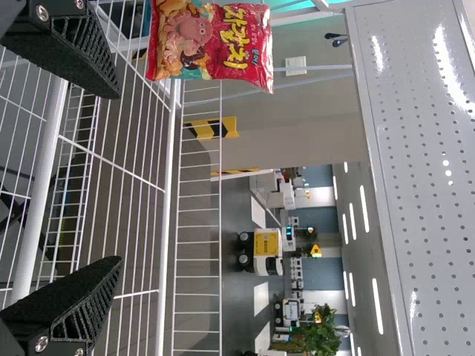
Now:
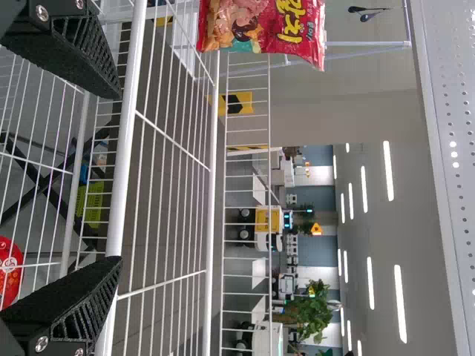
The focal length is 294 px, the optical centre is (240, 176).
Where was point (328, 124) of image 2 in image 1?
[325, 144]
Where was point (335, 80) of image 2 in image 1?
[329, 100]
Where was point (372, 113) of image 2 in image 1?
hidden
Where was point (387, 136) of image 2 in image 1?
hidden
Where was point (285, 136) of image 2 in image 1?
[283, 157]
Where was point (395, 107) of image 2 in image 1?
hidden
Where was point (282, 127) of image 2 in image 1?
[280, 148]
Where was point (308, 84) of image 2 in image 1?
[303, 105]
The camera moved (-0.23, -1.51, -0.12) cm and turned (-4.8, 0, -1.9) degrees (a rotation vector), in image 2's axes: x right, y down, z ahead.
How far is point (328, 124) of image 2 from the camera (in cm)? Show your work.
Same point in image 1: (325, 144)
Lens distortion: small
Corrected for the turn = (325, 144) rotated by (4.8, 0, 1.9) degrees = (327, 122)
Shift in y = 122 − 124 = -2 px, too small to triangulate
Depth by eye ≈ 188.2 cm
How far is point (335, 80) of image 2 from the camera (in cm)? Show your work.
Same point in image 1: (329, 100)
Lens distortion: small
Corrected for the turn = (329, 100) rotated by (4.8, 0, 1.9) degrees = (334, 76)
Shift in y = 76 − 80 = -4 px, too small to triangulate
Depth by eye ≈ 155.6 cm
